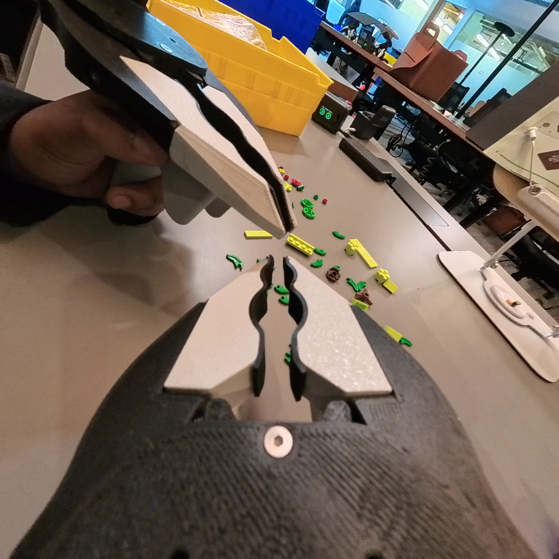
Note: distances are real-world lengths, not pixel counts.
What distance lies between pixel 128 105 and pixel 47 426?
0.497 ft

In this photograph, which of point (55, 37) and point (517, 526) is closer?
point (517, 526)

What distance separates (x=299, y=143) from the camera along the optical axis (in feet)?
1.51

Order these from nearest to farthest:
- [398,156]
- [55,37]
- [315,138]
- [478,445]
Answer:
[478,445]
[55,37]
[315,138]
[398,156]

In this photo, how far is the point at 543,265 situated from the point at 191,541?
2.22 m

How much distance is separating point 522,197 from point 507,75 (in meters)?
7.30

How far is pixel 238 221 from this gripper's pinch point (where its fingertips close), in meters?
0.12

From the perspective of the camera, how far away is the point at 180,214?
0.14 metres

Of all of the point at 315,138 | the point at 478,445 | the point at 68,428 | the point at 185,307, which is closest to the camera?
the point at 68,428

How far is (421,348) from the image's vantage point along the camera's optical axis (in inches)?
9.91

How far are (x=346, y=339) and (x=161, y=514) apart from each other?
61 mm

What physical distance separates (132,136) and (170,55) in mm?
50

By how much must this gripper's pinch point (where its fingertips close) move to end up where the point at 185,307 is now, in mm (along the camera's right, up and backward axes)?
(-70, -35, -22)

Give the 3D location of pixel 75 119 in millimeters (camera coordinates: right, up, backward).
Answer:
(-105, 82, -120)

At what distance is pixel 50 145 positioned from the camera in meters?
0.13

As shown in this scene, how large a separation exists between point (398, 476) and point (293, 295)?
6.8cm

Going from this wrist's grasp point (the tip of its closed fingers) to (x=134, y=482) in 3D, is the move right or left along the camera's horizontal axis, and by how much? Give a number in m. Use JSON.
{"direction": "left", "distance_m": 0.027}

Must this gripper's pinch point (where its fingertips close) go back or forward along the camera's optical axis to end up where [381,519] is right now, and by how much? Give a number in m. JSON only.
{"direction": "back", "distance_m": 0.113}

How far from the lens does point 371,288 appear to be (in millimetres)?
279

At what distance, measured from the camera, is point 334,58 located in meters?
2.65

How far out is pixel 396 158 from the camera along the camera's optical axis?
350.0 centimetres

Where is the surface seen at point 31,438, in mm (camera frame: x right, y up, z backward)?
(-114, -73, -108)

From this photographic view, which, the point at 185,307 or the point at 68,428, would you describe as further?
the point at 185,307

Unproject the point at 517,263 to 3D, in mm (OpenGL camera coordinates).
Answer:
(1670, 109, -1647)

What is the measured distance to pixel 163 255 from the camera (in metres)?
0.19

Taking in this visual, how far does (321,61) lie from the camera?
33.18 inches
